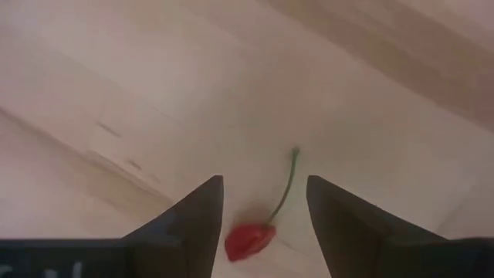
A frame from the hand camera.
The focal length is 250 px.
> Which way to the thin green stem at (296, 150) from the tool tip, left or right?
right
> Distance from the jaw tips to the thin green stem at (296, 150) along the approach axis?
2.0 cm
